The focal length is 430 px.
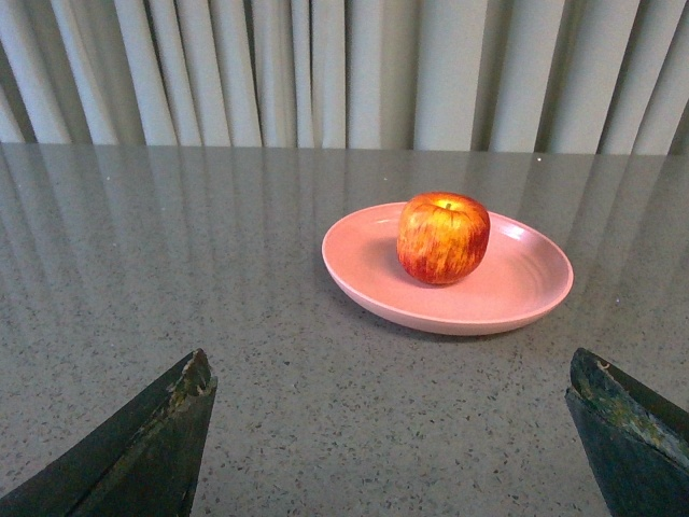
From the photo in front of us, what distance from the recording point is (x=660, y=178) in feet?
2.033

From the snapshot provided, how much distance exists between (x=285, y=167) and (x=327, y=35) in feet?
0.669

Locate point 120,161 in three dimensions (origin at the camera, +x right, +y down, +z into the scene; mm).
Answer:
(-341, -158, 650)

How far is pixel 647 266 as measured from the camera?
1.280ft

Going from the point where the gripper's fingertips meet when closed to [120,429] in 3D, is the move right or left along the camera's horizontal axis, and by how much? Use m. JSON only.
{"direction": "left", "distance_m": 0.047}

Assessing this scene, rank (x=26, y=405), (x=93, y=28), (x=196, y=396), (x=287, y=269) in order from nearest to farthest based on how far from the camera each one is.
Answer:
(x=196, y=396), (x=26, y=405), (x=287, y=269), (x=93, y=28)

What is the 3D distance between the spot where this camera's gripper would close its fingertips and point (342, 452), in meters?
0.133

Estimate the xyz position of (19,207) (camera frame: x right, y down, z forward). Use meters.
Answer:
(-0.372, -0.066, 0.488)

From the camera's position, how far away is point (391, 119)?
0.720m

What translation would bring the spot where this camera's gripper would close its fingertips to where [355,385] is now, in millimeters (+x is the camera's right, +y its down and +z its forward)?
(-2, 50, 152)

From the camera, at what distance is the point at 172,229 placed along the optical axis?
1.437 ft

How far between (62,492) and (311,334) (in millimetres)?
235

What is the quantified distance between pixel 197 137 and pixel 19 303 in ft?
1.527

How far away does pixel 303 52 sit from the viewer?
64.3 cm

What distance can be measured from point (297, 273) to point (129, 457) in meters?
0.300

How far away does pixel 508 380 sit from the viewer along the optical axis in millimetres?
259

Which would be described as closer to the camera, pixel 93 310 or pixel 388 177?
pixel 93 310

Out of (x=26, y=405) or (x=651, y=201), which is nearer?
(x=26, y=405)

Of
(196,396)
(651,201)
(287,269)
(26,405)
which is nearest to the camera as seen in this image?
(196,396)

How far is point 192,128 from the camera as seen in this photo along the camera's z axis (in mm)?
709

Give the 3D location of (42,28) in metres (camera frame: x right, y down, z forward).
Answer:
(-0.461, -0.360, 0.651)

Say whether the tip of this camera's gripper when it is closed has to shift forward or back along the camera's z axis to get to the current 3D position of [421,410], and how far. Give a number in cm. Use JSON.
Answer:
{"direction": "forward", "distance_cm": 13.6}

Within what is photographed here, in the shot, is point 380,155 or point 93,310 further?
point 380,155

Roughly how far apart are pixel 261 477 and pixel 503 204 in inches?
17.08

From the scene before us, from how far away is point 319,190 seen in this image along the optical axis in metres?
0.551

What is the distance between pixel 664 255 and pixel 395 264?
0.880 feet

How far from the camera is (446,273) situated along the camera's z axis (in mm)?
317
